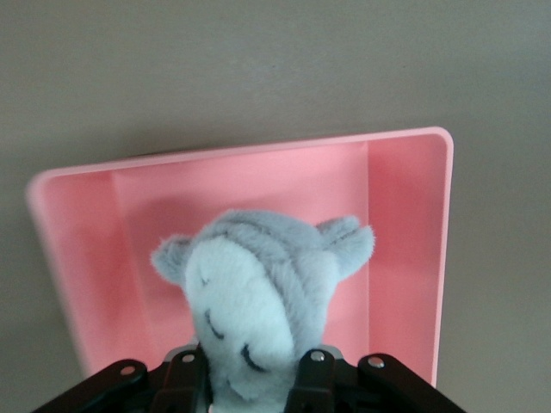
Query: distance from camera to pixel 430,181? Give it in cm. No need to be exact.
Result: Somewhere near 22 centimetres.
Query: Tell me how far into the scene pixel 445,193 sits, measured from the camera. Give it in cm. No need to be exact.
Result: Estimated at 21 centimetres.
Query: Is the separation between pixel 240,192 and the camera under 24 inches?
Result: Yep
